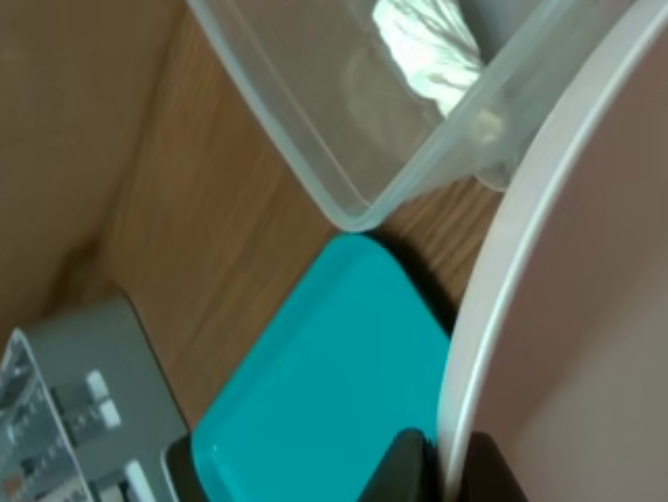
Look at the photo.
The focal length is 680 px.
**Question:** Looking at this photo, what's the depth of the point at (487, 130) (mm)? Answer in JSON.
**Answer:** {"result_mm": 249}

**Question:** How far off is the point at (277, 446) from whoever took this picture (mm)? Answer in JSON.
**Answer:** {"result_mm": 591}

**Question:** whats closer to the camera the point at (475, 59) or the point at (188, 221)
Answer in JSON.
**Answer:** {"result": "point at (475, 59)"}

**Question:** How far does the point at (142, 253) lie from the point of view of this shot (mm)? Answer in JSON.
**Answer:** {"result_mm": 718}

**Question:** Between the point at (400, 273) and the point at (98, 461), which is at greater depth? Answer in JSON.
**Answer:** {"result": "point at (98, 461)"}

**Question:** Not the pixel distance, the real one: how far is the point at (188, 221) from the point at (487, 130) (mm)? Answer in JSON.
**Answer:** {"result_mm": 414}

